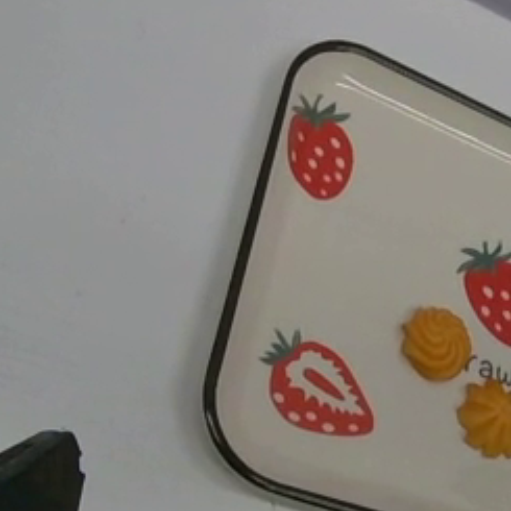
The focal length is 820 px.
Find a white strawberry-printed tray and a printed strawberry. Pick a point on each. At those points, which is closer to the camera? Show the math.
White strawberry-printed tray: at (455, 286), depth ~ 46.6 cm
Printed strawberry: at (315, 391), depth ~ 41.2 cm
Depths: 41.2 < 46.6
Closer to the camera: printed strawberry
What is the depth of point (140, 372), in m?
0.380
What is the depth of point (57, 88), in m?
0.402
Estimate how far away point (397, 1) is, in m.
0.511
